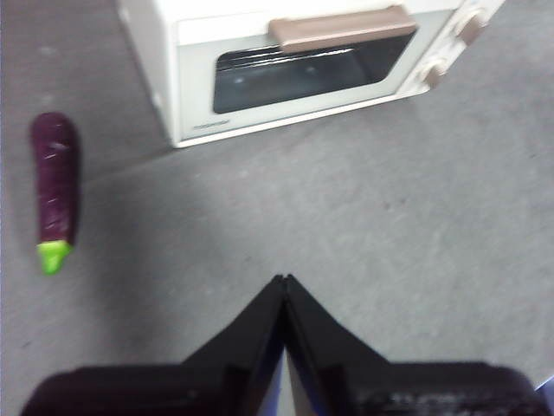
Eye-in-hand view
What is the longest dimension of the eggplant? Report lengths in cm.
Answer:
close to 15.8 cm
